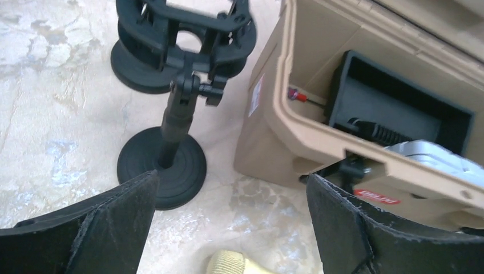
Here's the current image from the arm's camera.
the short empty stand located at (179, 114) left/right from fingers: left by 44 millimetres
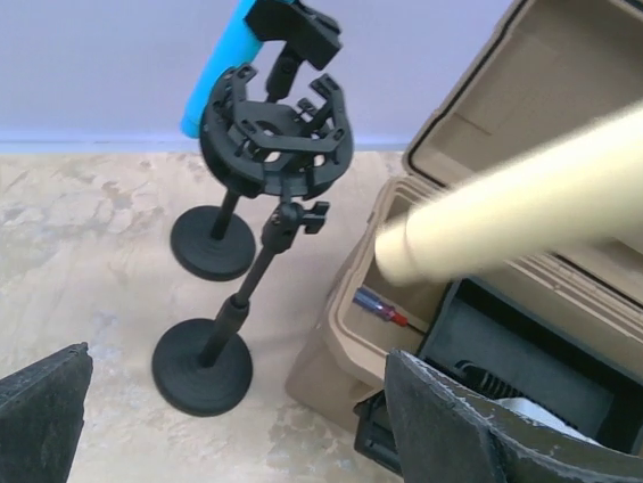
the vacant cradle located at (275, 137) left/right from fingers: right by 15 millimetres
